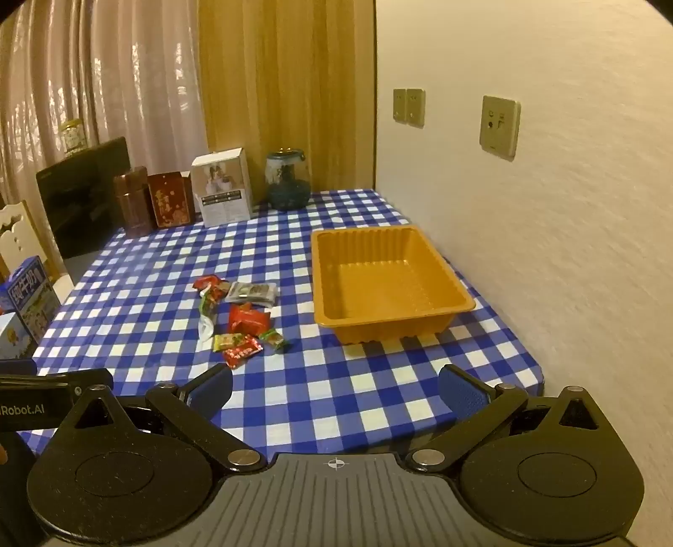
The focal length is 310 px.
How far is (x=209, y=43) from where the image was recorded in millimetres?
625

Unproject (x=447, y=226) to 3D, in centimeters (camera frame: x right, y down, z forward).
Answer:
(23.3, -12.9, 60.1)

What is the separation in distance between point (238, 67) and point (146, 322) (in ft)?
2.336

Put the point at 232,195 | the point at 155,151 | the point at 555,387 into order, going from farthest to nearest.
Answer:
the point at 155,151 > the point at 232,195 > the point at 555,387

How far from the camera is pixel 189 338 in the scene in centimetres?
46.2

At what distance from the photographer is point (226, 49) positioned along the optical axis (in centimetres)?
65.1

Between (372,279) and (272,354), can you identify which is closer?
(272,354)

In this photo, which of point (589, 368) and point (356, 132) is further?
point (356, 132)

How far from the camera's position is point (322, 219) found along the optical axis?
0.806 m

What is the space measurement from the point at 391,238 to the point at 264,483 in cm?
58.7

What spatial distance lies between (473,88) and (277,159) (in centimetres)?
52.8

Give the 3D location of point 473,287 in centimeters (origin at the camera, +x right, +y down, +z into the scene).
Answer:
(25.8, -0.5, 53.7)

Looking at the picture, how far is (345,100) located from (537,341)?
31.87 inches

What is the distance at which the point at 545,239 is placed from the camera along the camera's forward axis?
1.133ft

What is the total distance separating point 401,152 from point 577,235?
55.2 cm

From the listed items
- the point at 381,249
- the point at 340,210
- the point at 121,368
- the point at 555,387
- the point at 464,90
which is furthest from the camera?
the point at 340,210

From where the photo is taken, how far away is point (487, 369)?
0.383 meters

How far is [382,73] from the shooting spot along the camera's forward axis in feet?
2.457

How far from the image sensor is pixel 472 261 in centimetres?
53.2

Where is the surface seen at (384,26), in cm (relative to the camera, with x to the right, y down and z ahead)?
(14.4, -73.6, 64.5)

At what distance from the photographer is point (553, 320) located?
34.7cm

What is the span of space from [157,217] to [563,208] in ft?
3.070
